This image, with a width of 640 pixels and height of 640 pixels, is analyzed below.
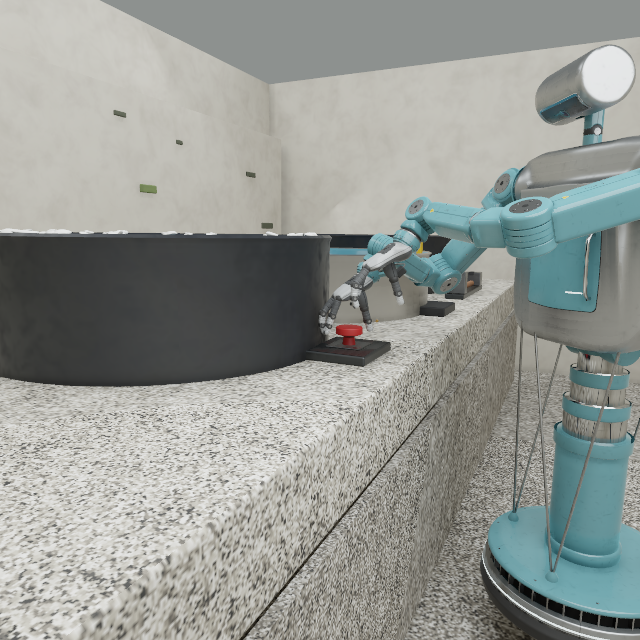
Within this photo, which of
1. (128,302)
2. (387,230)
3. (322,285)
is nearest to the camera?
(128,302)

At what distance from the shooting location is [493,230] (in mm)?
992

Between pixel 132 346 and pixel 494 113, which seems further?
pixel 494 113

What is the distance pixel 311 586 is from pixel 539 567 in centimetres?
74.7

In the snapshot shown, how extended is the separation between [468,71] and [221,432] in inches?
156.34

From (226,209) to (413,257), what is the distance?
2.847m

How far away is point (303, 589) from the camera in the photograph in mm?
730

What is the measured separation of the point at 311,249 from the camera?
124.5cm

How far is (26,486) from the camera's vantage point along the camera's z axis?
630mm

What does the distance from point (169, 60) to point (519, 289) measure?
10.459 ft

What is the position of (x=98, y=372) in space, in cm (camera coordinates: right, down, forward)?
(-43.6, 10.3, 103.0)

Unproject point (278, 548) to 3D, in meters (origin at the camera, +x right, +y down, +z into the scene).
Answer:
(-0.055, 0.303, 0.695)

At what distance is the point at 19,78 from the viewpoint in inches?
96.11

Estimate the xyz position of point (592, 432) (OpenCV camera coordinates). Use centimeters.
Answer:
(62.8, 25.9, 120.8)

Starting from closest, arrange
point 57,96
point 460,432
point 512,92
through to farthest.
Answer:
point 460,432 → point 57,96 → point 512,92

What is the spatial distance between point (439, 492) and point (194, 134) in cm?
294.5

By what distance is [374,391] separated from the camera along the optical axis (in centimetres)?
102.6

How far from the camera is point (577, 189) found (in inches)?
37.59

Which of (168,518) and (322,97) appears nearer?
(168,518)

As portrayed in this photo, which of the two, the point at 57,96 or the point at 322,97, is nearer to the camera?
the point at 57,96

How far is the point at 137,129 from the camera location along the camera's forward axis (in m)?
3.112

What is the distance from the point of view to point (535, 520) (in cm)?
144.2

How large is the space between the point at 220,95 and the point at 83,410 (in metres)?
3.723
